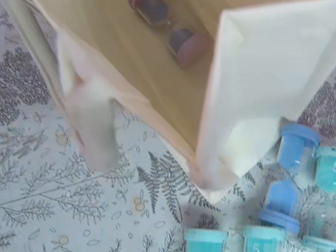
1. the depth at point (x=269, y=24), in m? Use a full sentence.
Point (x=269, y=24) has a depth from the camera of 0.135 m.
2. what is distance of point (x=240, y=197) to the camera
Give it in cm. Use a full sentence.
Point (x=240, y=197) appears at a camera distance of 36.5 cm.
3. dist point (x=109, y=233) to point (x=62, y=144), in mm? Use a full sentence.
A straight line from point (x=109, y=233) to point (x=62, y=144) would be 102 mm long.
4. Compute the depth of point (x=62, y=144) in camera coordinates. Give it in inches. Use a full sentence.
The estimated depth of point (x=62, y=144) from the camera is 15.8 in.
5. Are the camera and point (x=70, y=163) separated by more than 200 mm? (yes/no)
Yes
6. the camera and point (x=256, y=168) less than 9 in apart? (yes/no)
No
